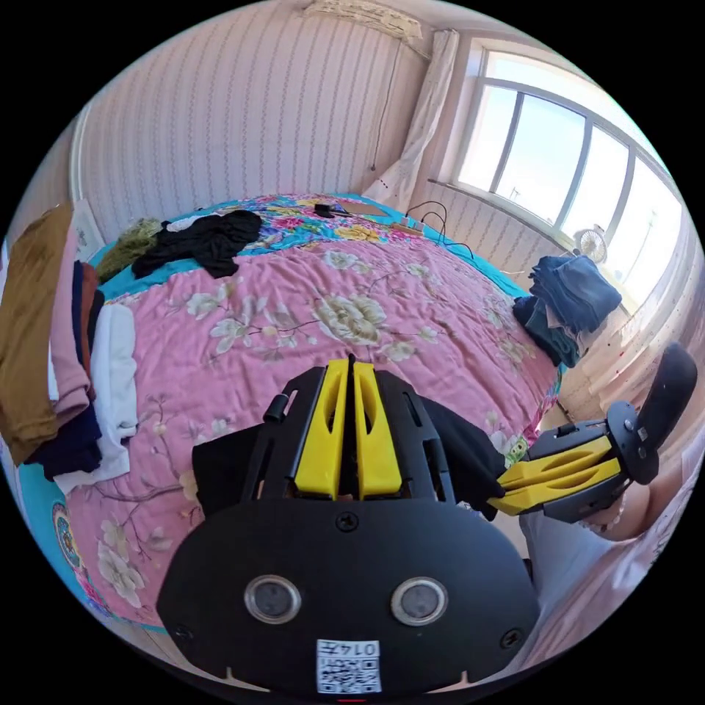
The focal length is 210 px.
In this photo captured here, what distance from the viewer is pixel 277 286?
51.1cm

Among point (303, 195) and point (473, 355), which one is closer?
point (473, 355)

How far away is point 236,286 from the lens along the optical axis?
48.5cm

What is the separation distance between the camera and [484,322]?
58.1 cm

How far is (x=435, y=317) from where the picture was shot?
0.544 m

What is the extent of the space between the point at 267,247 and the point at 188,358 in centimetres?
54.9

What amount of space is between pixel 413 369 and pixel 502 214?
1706 millimetres

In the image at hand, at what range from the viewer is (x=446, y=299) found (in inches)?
24.58

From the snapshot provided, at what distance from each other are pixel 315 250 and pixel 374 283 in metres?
0.265

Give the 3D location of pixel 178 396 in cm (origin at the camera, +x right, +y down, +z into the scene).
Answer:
(-31.7, 6.5, 28.5)

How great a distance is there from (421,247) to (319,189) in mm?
1332

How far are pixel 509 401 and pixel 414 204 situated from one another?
214.0cm

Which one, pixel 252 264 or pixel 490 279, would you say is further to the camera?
pixel 490 279

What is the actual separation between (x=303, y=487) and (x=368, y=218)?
1.401 meters

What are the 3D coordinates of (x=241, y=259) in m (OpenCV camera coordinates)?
(-0.380, -0.330, 0.578)

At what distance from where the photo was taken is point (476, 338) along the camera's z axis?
20.27 inches

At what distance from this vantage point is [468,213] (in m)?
1.356

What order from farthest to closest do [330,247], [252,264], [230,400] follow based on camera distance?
1. [330,247]
2. [252,264]
3. [230,400]

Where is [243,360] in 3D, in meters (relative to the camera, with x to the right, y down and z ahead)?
(-0.220, 0.003, 0.368)

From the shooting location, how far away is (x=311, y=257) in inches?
24.54

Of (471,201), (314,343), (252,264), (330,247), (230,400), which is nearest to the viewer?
(230,400)

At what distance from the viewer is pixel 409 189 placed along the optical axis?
1587mm
